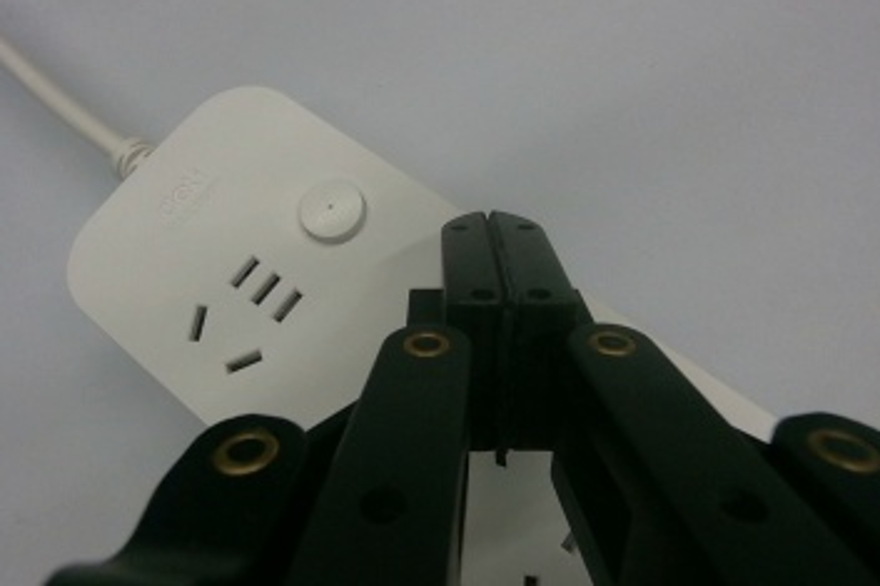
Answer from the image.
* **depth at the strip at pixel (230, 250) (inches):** 4.6
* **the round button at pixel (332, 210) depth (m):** 0.117
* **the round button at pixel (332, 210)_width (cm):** 1.4
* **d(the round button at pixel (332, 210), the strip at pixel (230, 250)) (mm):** 24
